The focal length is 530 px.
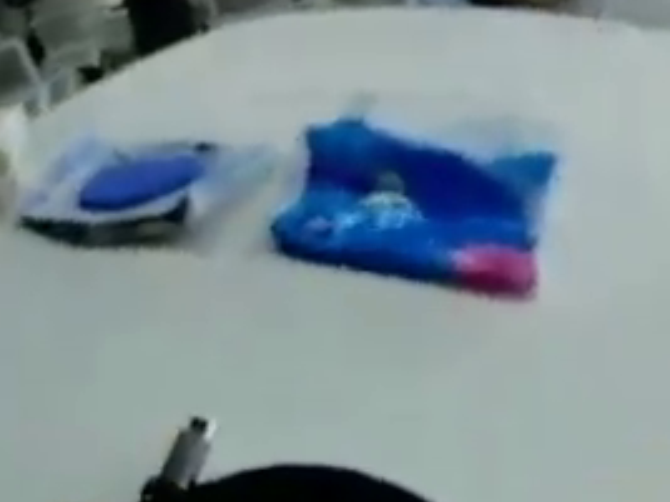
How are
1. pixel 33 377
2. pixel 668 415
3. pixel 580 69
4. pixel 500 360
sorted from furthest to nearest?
1. pixel 580 69
2. pixel 33 377
3. pixel 500 360
4. pixel 668 415

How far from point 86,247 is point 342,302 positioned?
0.619ft

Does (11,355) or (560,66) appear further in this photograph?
(560,66)

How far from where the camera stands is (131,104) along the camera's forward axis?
0.631 metres

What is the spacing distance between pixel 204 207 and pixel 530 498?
8.99 inches

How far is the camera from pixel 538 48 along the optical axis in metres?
0.595

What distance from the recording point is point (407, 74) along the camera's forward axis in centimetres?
52.6

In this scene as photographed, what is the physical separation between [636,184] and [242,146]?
279 millimetres

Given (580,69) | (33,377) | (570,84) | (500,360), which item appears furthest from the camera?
(580,69)

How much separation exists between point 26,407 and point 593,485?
0.229 metres

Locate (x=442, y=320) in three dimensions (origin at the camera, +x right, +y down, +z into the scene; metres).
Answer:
(0.043, 0.027, 0.209)

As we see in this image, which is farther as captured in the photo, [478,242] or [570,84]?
[570,84]

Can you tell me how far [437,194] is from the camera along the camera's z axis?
0.260 meters

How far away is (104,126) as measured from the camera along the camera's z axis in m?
0.568

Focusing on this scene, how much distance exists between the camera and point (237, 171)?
0.330 metres

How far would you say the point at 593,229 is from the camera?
251 millimetres

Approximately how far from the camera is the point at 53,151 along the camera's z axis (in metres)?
0.538

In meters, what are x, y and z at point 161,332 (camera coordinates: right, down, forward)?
(-0.078, 0.035, 0.230)

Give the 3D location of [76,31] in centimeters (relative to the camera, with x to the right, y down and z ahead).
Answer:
(-202.9, -183.6, 363.6)

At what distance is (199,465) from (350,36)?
0.726 metres

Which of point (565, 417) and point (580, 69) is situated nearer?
point (565, 417)

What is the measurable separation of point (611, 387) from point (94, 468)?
19.1 centimetres

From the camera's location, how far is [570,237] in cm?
24.8
